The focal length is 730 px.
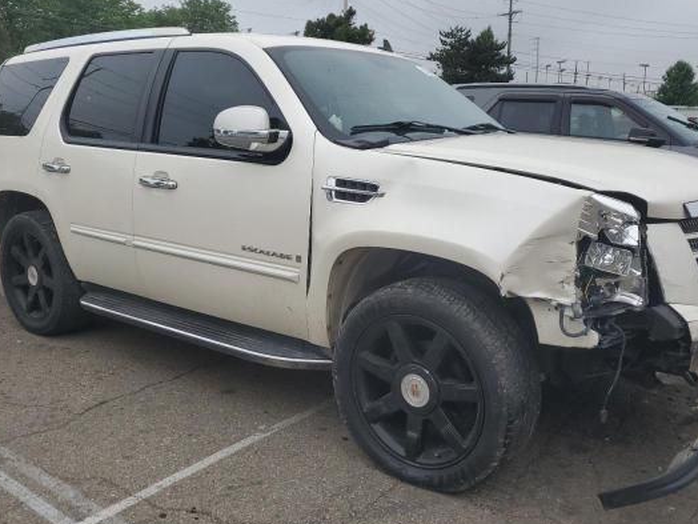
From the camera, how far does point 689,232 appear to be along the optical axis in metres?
2.68

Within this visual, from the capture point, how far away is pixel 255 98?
359 centimetres

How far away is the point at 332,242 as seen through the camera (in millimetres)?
3132

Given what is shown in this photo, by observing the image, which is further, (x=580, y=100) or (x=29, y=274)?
(x=580, y=100)

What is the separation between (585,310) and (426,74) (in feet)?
7.63

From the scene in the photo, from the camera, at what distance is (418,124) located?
11.9 feet

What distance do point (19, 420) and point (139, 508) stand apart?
1.17 metres

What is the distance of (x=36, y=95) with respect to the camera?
4.87 metres

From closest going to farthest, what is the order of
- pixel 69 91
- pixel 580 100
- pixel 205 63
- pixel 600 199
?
pixel 600 199 → pixel 205 63 → pixel 69 91 → pixel 580 100

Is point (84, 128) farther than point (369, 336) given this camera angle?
Yes

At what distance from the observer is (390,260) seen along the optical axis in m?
3.31

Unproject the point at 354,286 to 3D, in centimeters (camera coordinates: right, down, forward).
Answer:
(3, 11, 337)

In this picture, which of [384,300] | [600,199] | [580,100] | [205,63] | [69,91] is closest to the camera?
[600,199]

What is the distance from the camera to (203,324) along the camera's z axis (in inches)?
153

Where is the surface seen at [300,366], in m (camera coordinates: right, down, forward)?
(-0.22, 0.47, 3.34)

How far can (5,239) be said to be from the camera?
5027 millimetres

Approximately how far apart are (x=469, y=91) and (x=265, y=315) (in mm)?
5540

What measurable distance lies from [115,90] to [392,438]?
2.64 metres

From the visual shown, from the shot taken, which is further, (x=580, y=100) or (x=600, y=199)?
(x=580, y=100)

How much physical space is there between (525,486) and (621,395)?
1163 mm

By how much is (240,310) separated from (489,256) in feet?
4.91

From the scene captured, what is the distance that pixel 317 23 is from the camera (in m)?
39.4

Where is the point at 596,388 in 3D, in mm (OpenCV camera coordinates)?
(1384, 709, 4051)
